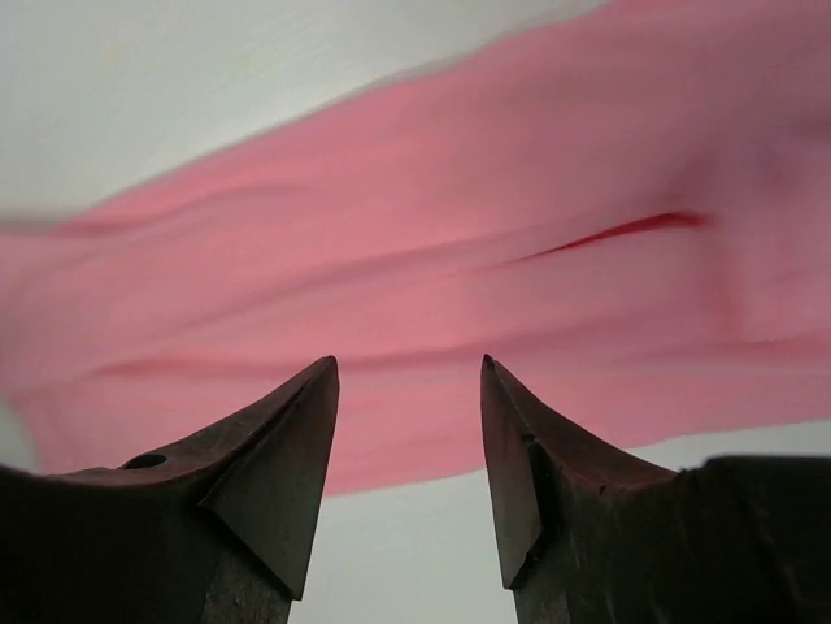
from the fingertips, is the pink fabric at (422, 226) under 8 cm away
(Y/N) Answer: N.
